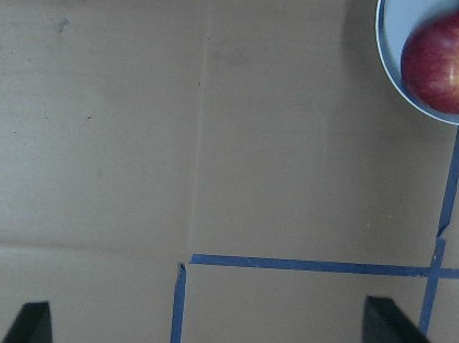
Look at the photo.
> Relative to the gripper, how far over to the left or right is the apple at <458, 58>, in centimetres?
Measured left/right from the fingertips, the apple at <458, 58> sits 19.6 centimetres right.
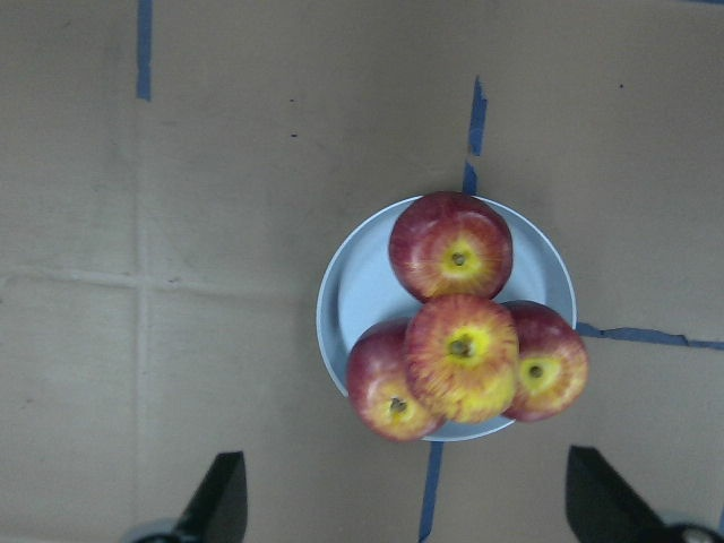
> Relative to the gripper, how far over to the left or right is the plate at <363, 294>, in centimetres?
Measured left/right from the fingertips, the plate at <363, 294> sits 1.4 centimetres left.
